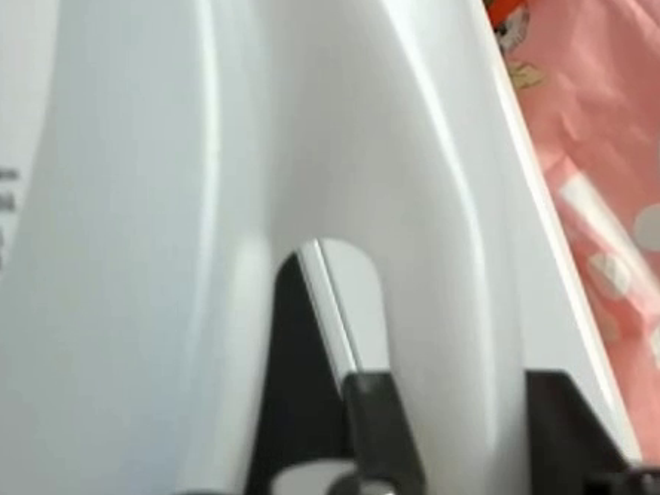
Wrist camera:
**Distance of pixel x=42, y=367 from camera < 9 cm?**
No.

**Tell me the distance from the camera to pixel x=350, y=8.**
The depth at pixel x=350, y=8 is 15.3 cm.

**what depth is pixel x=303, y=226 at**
The estimated depth of pixel x=303, y=226 from the camera is 15.5 cm.

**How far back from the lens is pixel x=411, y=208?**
Pixel x=411, y=208 has a depth from the camera of 15.7 cm.

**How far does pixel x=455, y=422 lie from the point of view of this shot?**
Pixel x=455, y=422 sits 15.5 cm from the camera.

